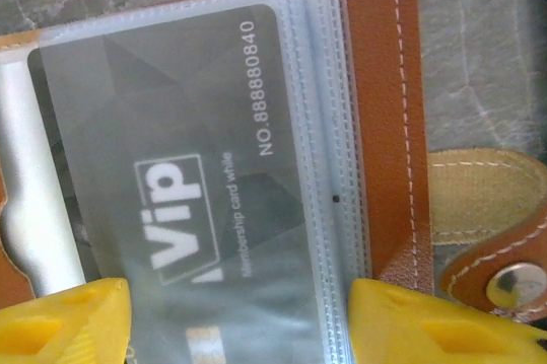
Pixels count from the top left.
gripper approach distance the grey credit card at (172, 114) - 10 mm.
required lateral move for the grey credit card at (172, 114) - Left.
required vertical fingertip shift to the grey credit card at (172, 114), wrist frame - 42 mm up.
